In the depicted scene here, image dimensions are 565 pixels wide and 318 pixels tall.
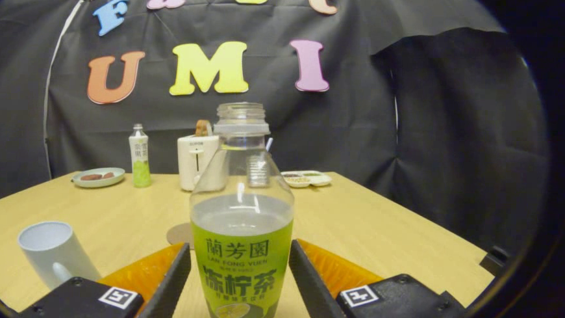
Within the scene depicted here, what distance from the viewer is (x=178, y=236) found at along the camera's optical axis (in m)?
0.286

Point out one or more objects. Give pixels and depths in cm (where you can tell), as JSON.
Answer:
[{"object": "round brown coaster", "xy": [177, 233], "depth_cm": 29.4}, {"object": "white toaster", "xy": [197, 162], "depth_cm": 51.3}, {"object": "small capped bottle", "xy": [139, 164], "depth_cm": 50.5}, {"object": "white cup", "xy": [54, 251]}, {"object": "uncapped clear bottle", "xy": [241, 248]}, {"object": "shallow dish", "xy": [307, 178], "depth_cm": 65.5}]

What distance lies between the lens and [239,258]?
0.345 ft

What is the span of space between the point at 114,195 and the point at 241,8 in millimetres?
1095

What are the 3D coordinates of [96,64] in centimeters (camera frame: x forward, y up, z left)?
(62.1, 56.9, 89.5)

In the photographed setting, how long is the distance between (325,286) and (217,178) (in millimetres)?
95

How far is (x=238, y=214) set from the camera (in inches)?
4.31

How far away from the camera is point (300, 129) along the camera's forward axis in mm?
882

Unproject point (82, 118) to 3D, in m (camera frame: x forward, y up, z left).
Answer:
(0.632, 0.234, 0.930)

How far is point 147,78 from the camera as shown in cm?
71.7

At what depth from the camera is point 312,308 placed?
0.084 metres

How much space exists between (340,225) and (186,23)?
1.112 metres

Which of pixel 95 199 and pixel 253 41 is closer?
pixel 95 199

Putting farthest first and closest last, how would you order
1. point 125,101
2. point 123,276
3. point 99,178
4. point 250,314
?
point 125,101 → point 99,178 → point 250,314 → point 123,276

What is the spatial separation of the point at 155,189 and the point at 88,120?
0.634 metres

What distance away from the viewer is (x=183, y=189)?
523 millimetres

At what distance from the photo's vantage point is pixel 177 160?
78.7 centimetres

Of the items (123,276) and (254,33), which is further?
(254,33)
